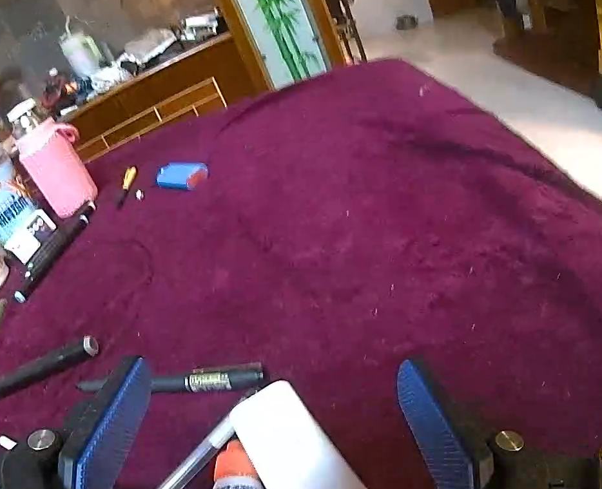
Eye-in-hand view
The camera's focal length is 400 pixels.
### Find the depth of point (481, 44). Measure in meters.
2.840m

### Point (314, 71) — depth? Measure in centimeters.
128.6cm

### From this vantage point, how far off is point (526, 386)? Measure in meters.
0.148m

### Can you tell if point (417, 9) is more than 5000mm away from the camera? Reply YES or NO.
NO

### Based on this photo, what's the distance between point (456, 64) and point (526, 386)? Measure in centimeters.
306.2cm

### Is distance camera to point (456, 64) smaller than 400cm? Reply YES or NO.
YES

